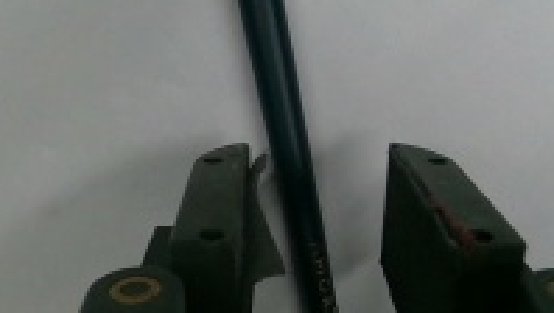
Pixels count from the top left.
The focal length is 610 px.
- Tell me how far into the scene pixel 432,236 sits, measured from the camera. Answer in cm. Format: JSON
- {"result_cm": 7.7}
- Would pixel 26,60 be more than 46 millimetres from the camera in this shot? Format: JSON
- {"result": true}
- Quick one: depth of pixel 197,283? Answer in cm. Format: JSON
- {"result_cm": 7.0}
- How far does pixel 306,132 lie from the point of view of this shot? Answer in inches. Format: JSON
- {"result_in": 4.3}
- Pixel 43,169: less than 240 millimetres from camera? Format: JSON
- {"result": true}
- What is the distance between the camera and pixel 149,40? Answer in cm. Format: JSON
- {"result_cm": 10.7}
